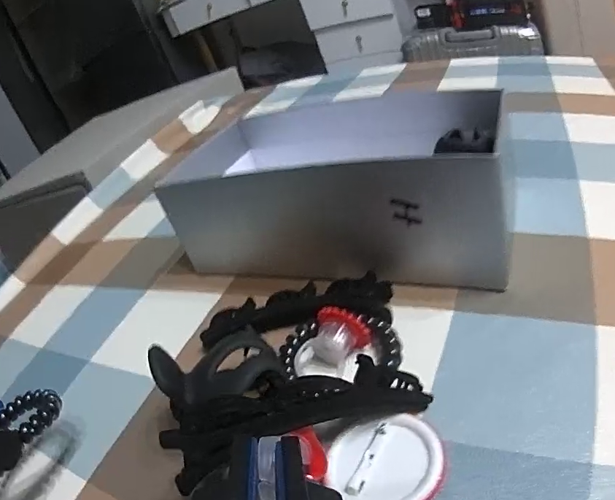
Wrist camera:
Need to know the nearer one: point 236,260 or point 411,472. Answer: point 411,472
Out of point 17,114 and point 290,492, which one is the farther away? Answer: point 17,114
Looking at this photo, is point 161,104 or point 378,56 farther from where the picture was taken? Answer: point 378,56
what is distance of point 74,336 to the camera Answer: 0.266 m
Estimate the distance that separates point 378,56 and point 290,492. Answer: 1.790 m
